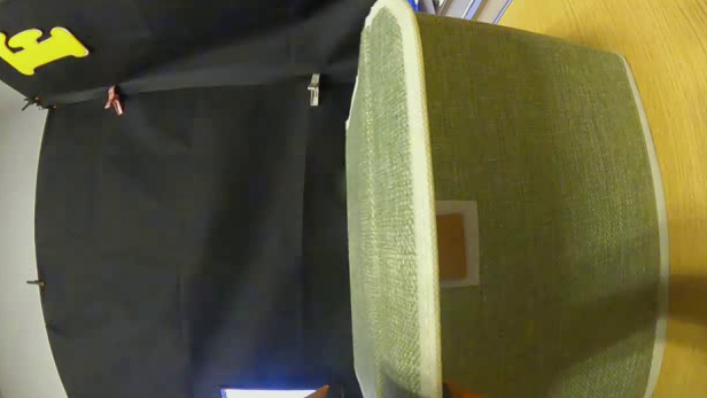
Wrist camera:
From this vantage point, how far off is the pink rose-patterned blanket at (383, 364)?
not in view

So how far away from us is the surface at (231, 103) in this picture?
roughly 1148 mm

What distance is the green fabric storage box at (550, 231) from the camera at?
roughly 161 mm

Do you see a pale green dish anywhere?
no

